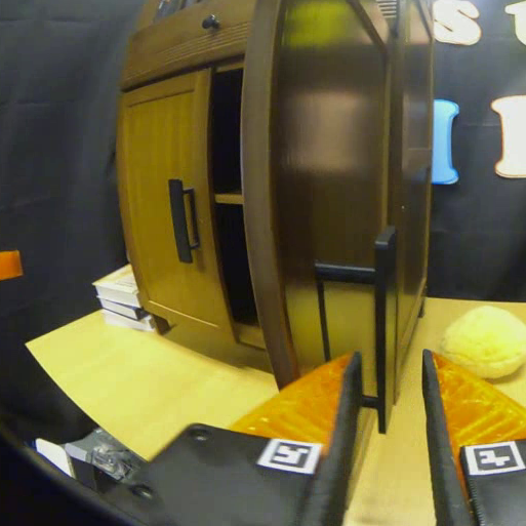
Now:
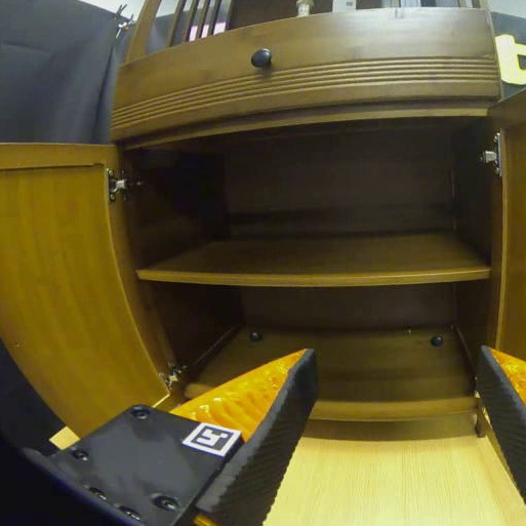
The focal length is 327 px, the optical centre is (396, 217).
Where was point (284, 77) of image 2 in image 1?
[225, 34]
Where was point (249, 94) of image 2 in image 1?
[201, 50]
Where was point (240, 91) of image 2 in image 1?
[196, 48]
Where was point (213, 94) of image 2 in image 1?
[181, 52]
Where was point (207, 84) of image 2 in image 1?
[178, 45]
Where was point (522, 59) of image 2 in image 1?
out of view
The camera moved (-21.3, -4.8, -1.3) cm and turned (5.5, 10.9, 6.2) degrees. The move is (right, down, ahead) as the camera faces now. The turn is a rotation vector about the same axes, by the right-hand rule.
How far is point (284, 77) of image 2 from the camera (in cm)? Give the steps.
Match in image 1: (225, 34)
Lens distortion: too large to triangulate
Estimated depth ~ 34.4 cm
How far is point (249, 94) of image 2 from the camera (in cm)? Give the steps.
Match in image 1: (201, 50)
Lens distortion: too large to triangulate
Estimated depth ~ 34.5 cm
